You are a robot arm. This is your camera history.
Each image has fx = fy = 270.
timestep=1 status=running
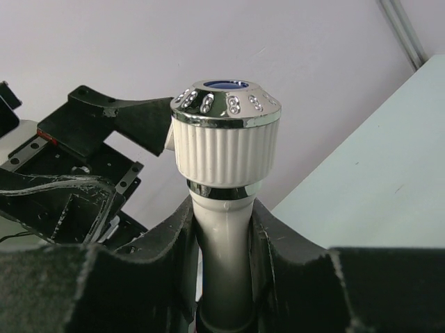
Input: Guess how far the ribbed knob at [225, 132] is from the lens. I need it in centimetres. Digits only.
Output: 8.5
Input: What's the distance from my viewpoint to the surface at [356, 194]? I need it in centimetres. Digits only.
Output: 59.3
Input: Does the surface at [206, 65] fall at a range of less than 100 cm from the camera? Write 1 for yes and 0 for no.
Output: 1
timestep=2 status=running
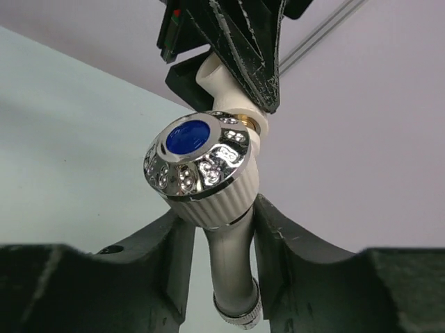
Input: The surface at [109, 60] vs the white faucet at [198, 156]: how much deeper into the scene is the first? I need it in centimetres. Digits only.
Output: 60.2
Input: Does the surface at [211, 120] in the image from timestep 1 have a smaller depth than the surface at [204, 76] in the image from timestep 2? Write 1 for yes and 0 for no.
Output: 1
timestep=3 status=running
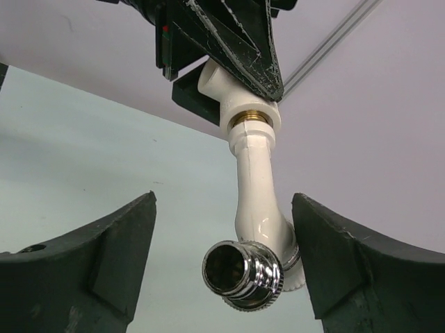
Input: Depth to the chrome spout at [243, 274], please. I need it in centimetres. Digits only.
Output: 9.2
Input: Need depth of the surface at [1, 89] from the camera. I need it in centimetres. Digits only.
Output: 51.4
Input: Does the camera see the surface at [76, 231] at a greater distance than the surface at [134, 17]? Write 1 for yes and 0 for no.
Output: 0
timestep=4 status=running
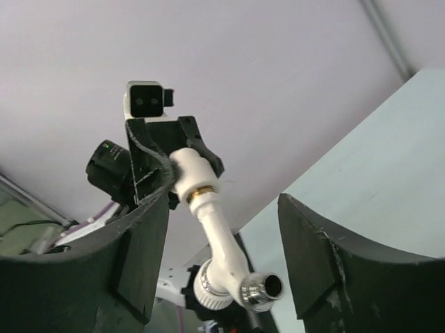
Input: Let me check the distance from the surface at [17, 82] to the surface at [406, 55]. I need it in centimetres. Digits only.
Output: 101.9
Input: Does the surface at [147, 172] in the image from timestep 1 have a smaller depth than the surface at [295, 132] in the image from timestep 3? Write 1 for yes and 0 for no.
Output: 1
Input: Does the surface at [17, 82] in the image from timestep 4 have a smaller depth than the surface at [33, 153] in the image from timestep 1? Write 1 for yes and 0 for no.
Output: 0
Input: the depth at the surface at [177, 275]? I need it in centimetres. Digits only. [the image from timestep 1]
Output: 7.2
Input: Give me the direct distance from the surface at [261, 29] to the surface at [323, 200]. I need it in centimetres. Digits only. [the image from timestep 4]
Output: 46.4
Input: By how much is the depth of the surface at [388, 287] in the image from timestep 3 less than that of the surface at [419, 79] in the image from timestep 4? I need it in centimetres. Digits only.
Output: 67.3
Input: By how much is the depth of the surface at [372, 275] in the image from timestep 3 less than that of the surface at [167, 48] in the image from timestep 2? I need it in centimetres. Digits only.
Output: 13.5
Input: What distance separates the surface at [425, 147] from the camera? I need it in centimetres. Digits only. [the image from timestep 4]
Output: 56.3
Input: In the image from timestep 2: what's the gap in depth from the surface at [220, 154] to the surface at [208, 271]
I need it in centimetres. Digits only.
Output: 45.7
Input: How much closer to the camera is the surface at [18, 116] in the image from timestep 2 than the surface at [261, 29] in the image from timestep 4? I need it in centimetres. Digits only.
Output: 24.7
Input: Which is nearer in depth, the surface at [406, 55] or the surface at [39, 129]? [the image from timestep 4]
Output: surface at [39, 129]
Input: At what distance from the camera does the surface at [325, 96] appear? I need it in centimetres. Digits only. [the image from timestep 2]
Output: 75.5
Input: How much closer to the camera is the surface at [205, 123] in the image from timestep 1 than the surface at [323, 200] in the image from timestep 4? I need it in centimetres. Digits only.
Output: 57.9
